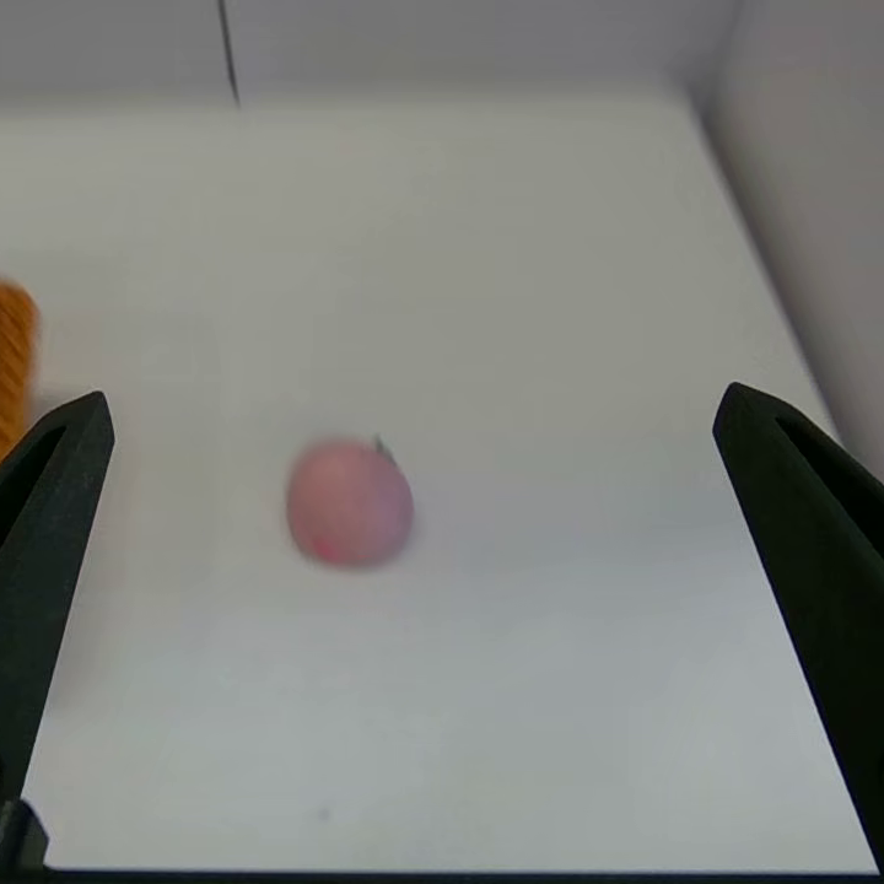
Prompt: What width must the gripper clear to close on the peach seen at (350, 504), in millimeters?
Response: approximately 65 millimeters

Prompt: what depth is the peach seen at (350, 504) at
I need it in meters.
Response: approximately 0.378 meters

